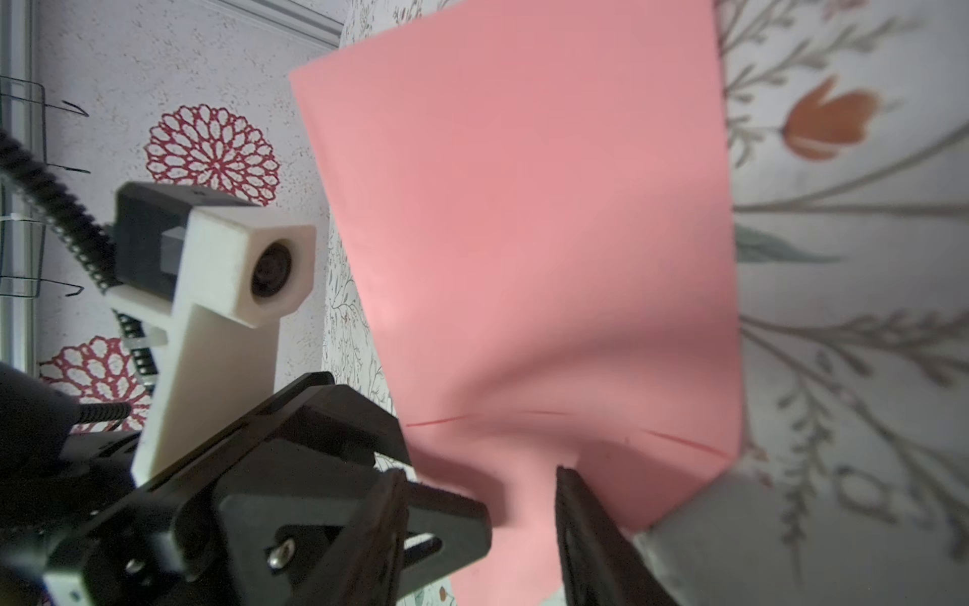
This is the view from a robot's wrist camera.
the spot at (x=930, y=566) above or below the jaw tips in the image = below
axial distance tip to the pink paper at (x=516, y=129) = 3 centimeters
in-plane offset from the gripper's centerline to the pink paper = 1 centimeter right / 8 centimeters up
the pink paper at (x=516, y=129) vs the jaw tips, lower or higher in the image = higher
